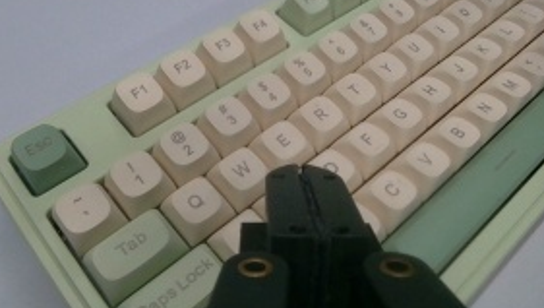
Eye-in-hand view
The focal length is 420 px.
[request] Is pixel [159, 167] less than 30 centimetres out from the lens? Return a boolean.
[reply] true
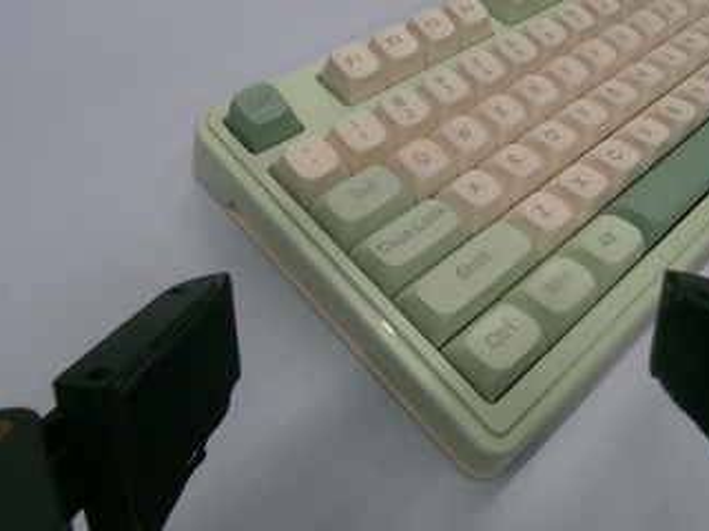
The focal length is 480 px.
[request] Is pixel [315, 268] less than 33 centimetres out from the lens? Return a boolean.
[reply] true
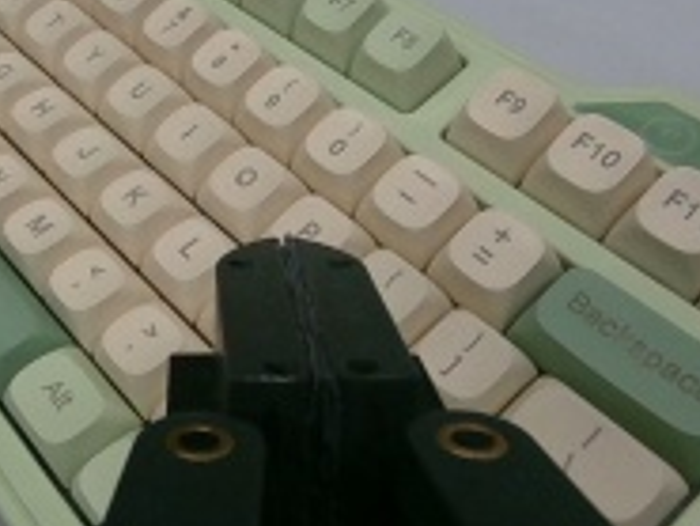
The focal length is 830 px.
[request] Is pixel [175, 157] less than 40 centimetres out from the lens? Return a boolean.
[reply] true
